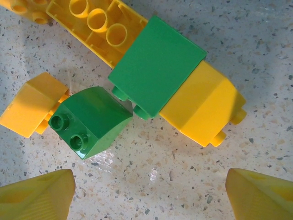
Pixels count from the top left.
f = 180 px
1. How broad is the yellow brick at (204, 107)?
Edge to edge, the yellow brick at (204, 107) spans 3.1 cm.
2. At what distance from the camera does the green flat brick at (157, 66) appear?
The picture puts the green flat brick at (157, 66) at a depth of 8.4 cm.
3. So how far away from us is the yellow brick at (204, 107) in this picture?
The distance from the camera to the yellow brick at (204, 107) is 8.0 cm.
